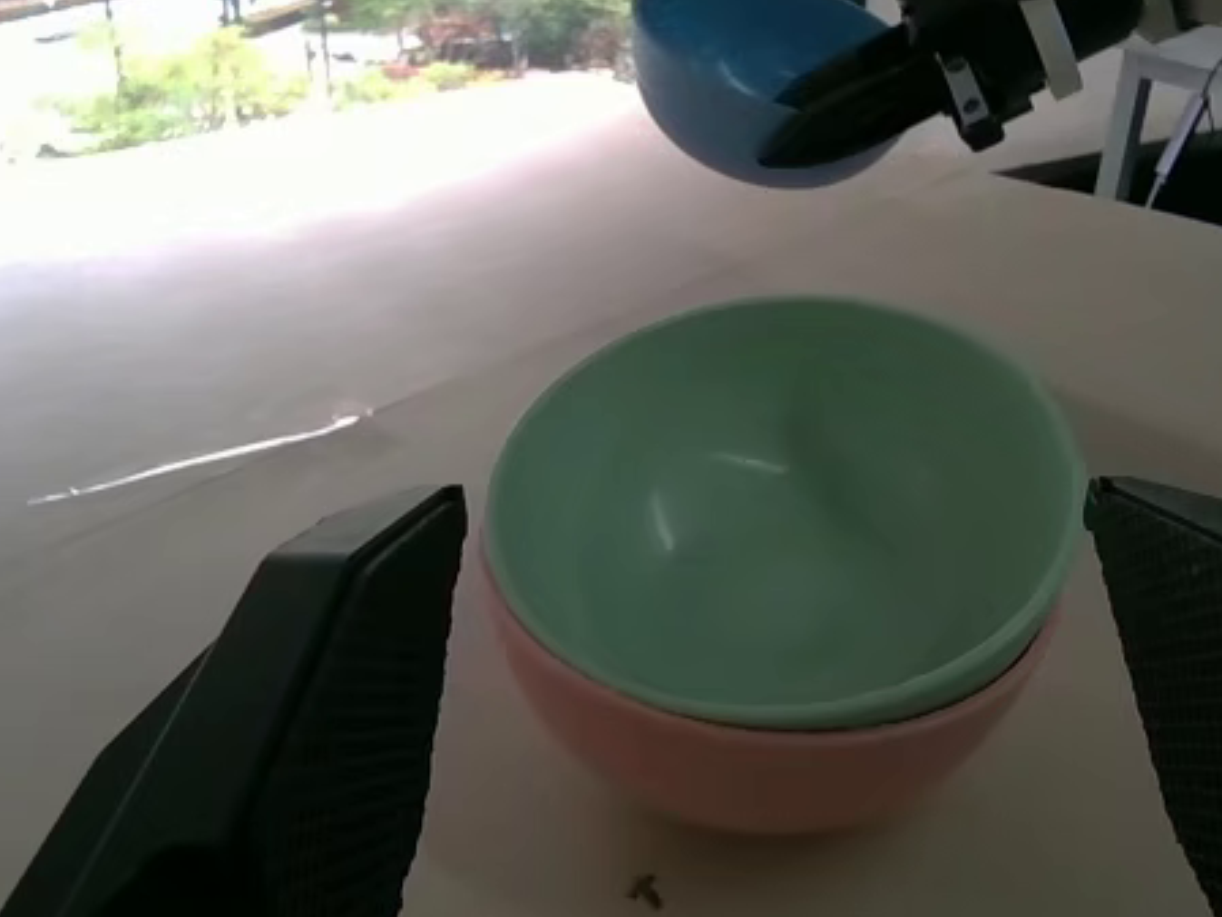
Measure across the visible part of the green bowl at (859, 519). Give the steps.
Actual size: about 12.2 cm
Opposite edges: (494, 481), (1075, 542)
Apparent size = sqrt((1075 - 494)^2 + (542 - 481)^2) = 584 px
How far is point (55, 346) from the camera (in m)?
0.41
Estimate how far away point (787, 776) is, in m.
0.19
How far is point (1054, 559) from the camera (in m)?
0.20
